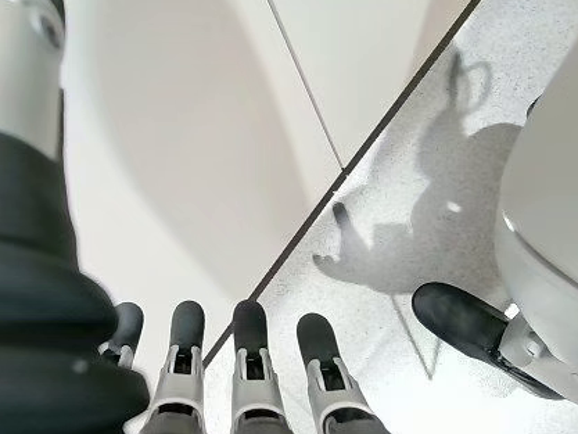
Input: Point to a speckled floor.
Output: (459, 198)
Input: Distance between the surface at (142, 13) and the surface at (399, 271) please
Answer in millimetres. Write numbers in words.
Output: five hundred thirteen millimetres
